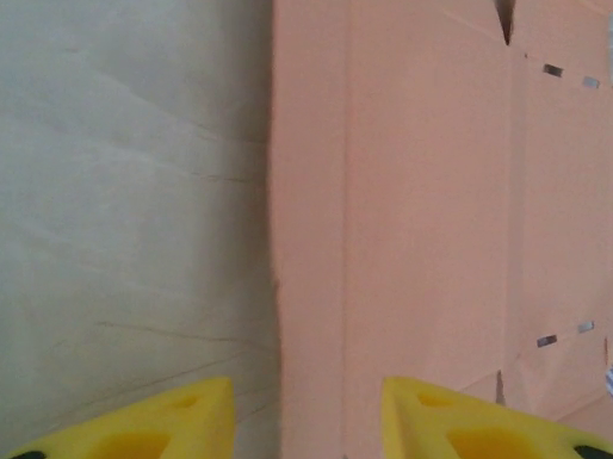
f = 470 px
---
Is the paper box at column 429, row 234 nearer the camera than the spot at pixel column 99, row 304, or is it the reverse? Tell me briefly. The spot at pixel column 99, row 304.
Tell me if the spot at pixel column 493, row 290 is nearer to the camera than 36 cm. yes
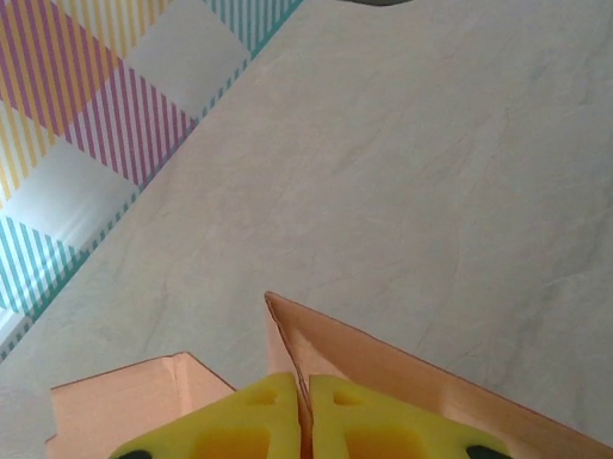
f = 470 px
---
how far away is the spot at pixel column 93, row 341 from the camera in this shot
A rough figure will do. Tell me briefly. Maybe 38 cm.
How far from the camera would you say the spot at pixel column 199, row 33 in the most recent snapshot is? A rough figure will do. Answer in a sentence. That's 43 cm.
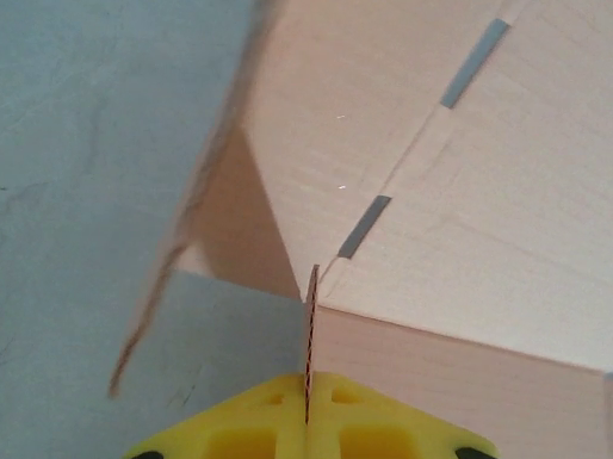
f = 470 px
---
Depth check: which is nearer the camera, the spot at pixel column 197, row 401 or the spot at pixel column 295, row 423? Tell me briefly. Looks like the spot at pixel column 295, row 423.
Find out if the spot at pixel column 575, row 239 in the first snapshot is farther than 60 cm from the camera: no
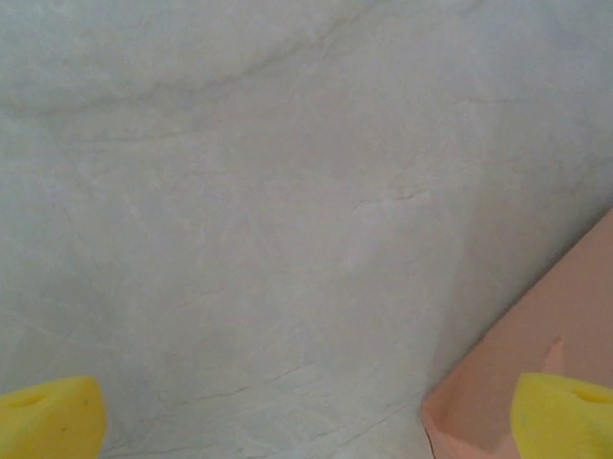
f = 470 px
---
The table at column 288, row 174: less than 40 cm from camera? yes
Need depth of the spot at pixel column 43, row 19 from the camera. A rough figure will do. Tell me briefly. Somewhere near 15 cm.
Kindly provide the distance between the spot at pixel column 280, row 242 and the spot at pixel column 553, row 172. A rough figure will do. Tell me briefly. Around 16 cm.
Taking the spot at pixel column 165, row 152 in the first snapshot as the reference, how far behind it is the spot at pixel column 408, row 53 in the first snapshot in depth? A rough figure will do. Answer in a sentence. I'd say 6 cm.
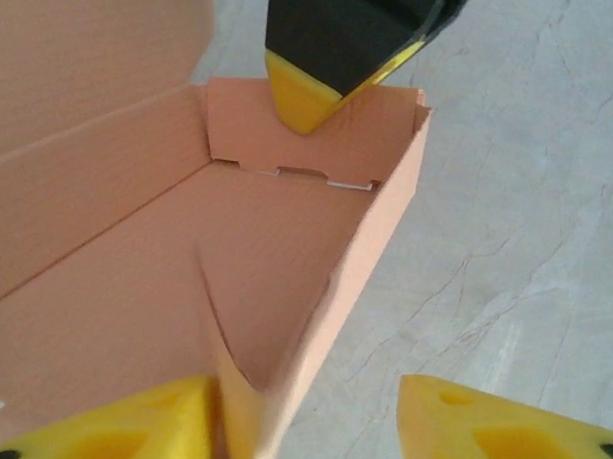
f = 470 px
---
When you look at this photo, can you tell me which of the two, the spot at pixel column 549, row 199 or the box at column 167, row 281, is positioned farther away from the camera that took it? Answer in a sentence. That's the spot at pixel column 549, row 199.
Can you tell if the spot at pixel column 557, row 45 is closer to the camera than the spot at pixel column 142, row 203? no
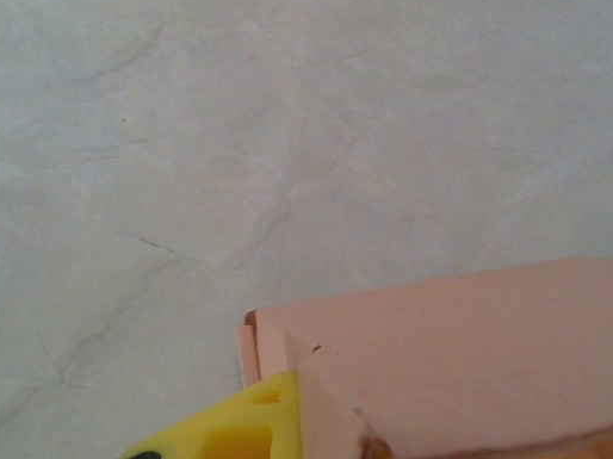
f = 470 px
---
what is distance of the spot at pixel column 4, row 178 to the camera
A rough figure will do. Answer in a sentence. I'd estimate 22 cm.
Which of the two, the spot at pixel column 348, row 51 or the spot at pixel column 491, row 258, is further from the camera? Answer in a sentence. The spot at pixel column 348, row 51 is more distant.
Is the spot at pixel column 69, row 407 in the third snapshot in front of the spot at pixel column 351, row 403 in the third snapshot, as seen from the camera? no
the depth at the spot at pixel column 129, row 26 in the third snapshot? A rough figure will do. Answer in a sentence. I'd say 24 cm.
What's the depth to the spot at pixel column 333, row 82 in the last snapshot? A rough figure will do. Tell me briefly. Estimated at 28 cm.
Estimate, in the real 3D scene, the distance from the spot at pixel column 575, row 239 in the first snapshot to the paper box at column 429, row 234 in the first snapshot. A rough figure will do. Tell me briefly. ~17 cm
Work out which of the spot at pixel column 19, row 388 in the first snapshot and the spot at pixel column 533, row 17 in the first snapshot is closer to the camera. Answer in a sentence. The spot at pixel column 19, row 388 in the first snapshot is closer to the camera.
